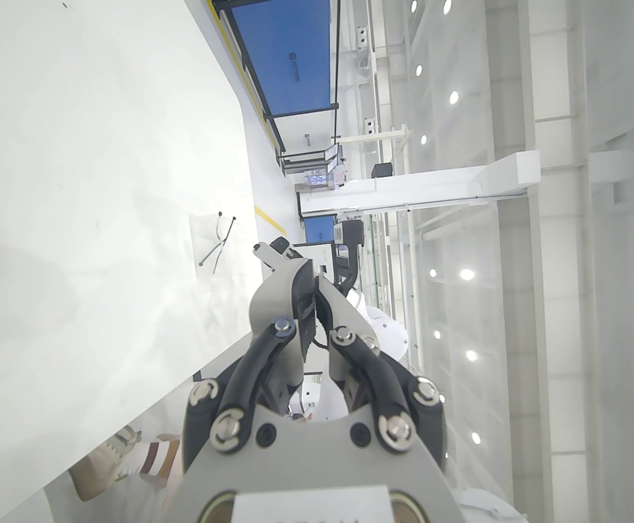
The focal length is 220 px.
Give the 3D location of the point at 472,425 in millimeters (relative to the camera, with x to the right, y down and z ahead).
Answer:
(2573, 2520, 3501)

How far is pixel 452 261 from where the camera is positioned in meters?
3.657

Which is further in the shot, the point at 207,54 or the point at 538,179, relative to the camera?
the point at 538,179

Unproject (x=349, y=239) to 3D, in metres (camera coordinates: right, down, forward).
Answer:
(0.055, -0.037, 0.310)

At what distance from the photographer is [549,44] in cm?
254.8

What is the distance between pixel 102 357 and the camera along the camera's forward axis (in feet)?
0.604

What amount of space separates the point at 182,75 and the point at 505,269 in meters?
4.008

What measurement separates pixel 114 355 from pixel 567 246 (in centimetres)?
407.3

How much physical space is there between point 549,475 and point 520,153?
385.0 cm

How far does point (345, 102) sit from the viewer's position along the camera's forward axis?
157.51 inches

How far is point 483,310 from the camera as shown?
324.0 cm

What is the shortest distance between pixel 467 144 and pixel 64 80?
163.91 inches

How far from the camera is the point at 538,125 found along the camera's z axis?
2.724m

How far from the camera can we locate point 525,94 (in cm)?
276.6

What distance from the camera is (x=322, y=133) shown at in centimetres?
248.1

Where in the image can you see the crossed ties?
(220,242)

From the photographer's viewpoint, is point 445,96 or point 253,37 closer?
point 253,37
